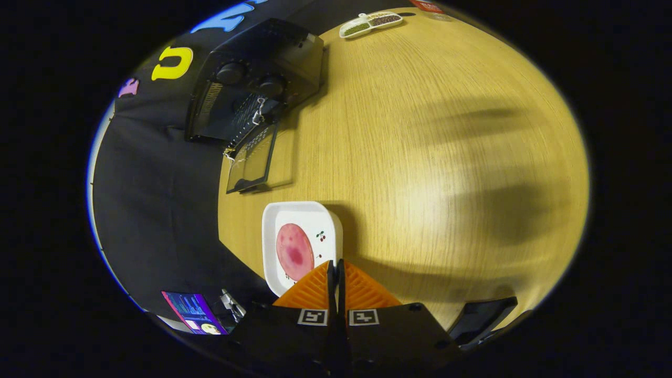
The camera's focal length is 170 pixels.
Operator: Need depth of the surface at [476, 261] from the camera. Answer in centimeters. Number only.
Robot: 9.9
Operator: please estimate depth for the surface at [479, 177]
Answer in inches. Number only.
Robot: 4.1
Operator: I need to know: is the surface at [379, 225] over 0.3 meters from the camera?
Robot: No.
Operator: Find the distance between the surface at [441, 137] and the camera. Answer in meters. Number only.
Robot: 0.124
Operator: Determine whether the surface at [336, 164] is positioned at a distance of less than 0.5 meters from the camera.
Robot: Yes.
